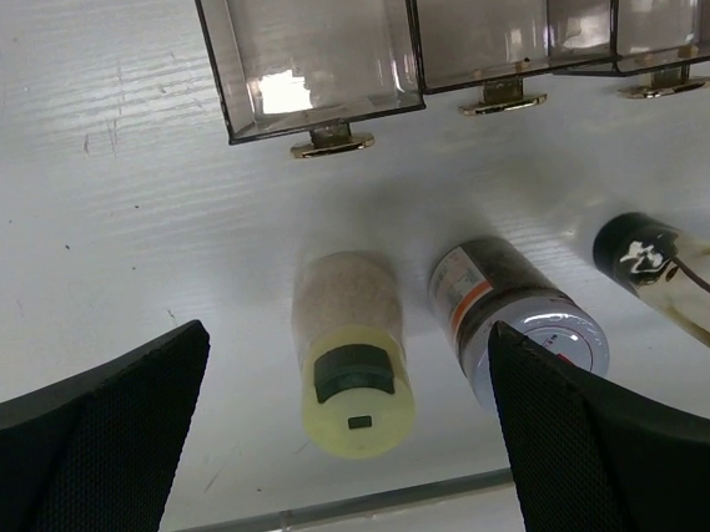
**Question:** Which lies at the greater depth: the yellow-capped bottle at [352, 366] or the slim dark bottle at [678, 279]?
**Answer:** the slim dark bottle

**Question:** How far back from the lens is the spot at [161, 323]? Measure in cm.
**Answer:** 29.3cm

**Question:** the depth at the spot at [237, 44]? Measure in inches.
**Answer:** 9.5in

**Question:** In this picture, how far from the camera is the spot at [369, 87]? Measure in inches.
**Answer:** 9.9in

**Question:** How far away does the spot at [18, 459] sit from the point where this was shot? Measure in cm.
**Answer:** 7.0cm

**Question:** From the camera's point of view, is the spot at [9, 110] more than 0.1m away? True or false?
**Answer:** true

